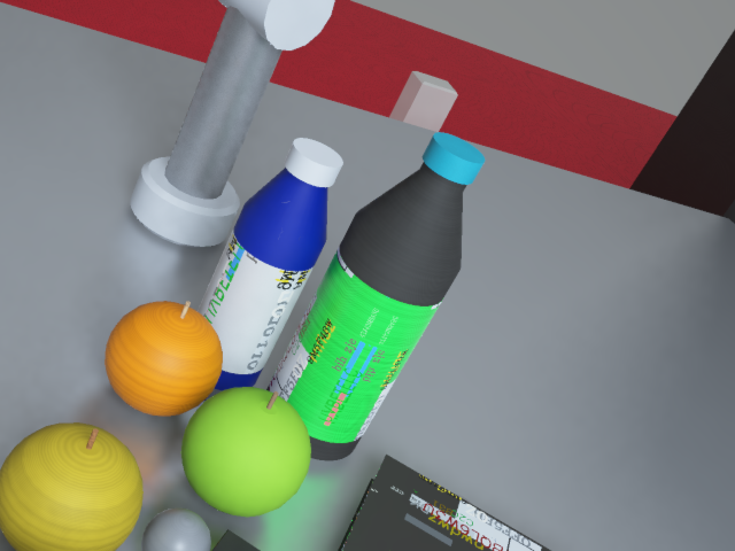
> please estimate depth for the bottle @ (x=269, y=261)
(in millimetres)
About 531 mm.
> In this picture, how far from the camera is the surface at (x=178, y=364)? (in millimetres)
About 498 mm.
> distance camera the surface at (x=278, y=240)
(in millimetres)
About 525 mm.
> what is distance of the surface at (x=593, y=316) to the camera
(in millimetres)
About 914 mm.
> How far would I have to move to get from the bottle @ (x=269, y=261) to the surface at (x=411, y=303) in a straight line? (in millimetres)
About 84 mm.
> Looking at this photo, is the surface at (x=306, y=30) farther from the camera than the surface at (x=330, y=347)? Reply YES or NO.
YES.
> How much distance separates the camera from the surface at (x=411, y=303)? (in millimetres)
About 511 mm.
